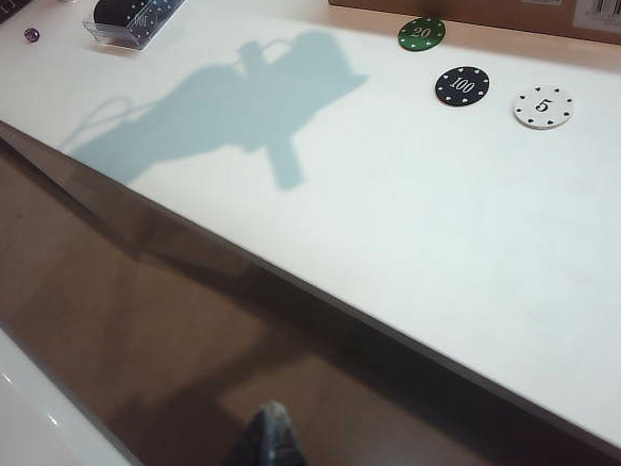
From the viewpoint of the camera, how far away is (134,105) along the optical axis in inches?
18.31

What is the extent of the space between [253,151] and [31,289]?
1191mm

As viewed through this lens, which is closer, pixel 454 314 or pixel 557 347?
pixel 557 347

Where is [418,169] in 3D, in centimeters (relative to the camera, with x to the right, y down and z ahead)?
(7.5, -4.4, 33.4)

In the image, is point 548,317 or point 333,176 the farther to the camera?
point 333,176

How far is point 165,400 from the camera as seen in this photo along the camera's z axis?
3.411ft

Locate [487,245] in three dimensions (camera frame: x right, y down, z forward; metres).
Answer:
(0.107, 0.007, 0.292)

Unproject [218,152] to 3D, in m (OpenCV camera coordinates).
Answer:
(-0.076, -0.066, 0.399)

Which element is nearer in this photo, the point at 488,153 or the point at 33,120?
the point at 488,153

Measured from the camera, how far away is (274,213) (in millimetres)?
352

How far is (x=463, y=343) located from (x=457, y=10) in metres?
0.272

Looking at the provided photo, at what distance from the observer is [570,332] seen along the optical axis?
0.255m

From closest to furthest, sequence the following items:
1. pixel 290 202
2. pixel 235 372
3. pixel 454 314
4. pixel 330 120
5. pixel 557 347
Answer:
pixel 557 347, pixel 454 314, pixel 290 202, pixel 330 120, pixel 235 372

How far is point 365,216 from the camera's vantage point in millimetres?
327

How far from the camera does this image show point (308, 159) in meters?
0.368

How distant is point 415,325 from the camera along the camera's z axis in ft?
0.917

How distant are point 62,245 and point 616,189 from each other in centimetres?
139.7

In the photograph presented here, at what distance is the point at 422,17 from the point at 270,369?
773 millimetres

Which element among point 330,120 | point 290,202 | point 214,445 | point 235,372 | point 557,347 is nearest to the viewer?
point 557,347

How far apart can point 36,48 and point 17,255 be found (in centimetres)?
101.7

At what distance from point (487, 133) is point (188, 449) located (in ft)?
2.902

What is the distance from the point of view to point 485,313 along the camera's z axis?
272mm

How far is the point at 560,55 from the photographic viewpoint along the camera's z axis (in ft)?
1.145
